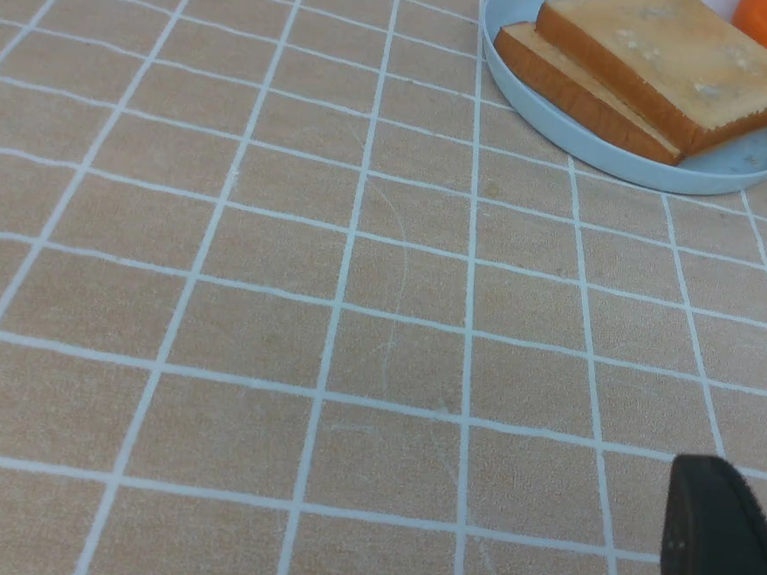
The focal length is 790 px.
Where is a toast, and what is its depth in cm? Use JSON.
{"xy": [548, 71], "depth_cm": 39.7}
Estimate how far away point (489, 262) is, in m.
0.32
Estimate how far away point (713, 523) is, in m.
0.10
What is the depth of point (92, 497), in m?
0.21
